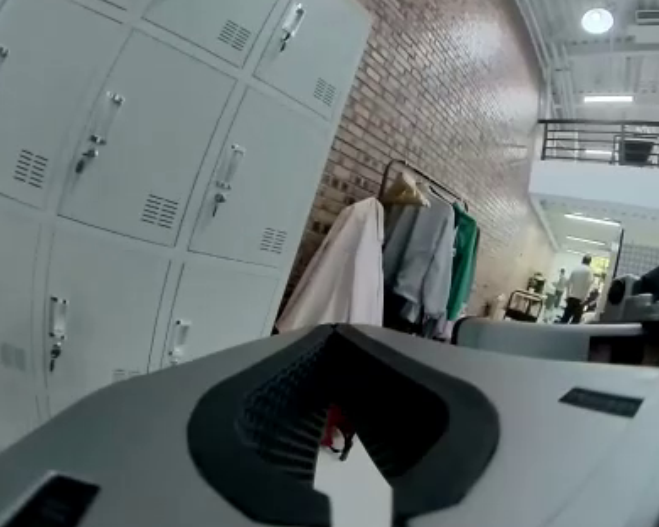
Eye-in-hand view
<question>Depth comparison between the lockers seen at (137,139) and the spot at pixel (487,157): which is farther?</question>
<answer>the spot at pixel (487,157)</answer>
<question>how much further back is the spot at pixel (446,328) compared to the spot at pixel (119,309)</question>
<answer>123.4 centimetres</answer>
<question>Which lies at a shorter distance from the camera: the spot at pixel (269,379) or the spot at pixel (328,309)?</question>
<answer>the spot at pixel (269,379)</answer>
